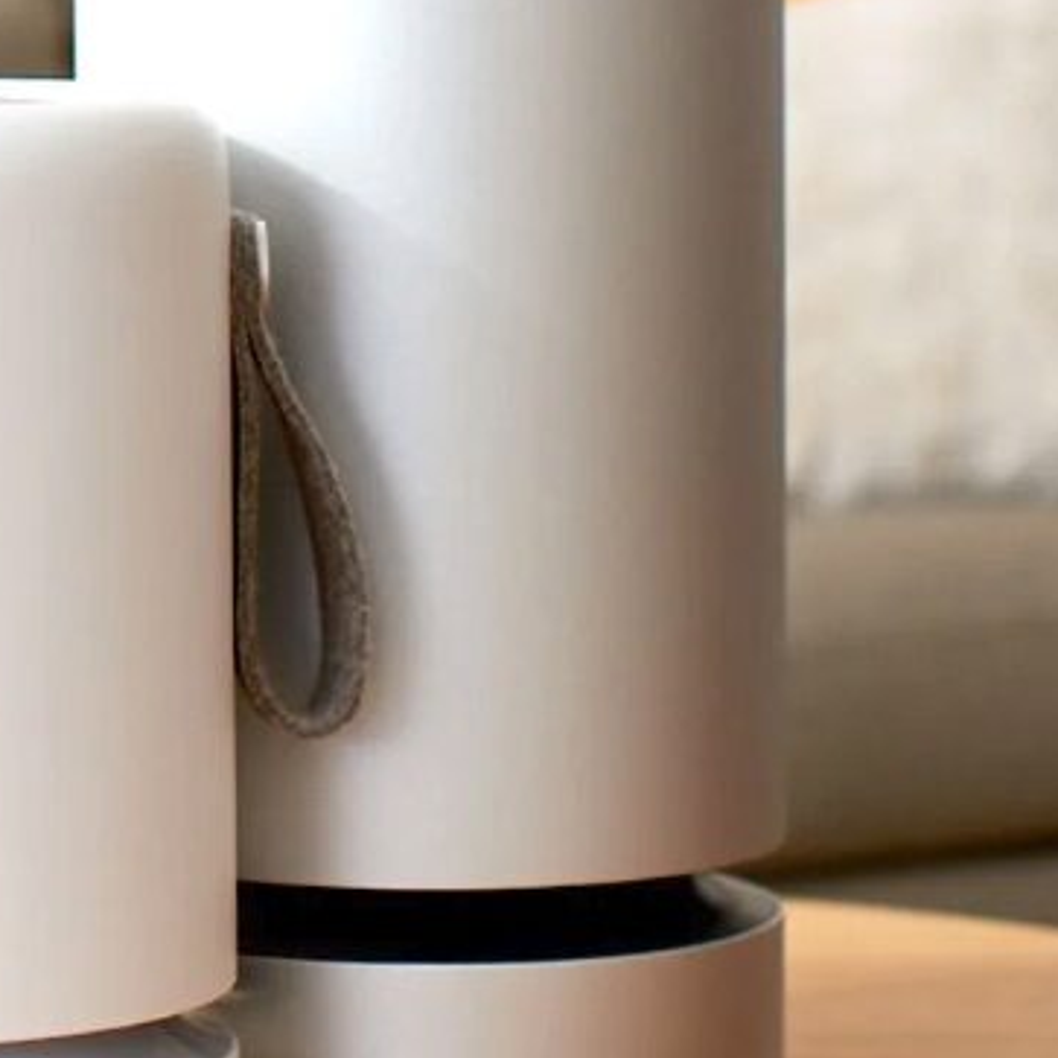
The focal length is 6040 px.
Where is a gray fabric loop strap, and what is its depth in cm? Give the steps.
Position in the image: (316, 511)
Opposite edges: (246, 214), (327, 733)
Size in pixels = √((327 − 246)² + (733 − 214)²) = 525 px
Actual size ≈ 15.1 cm
Depth = focal length × actual size ÷ size in pixels = 6040 × 15.1 ÷ 525 = 173.7 cm
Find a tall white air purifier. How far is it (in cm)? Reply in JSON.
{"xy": [464, 33], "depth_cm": 174.7}
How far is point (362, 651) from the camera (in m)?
1.743
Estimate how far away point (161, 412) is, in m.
1.686
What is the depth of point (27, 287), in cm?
165.8
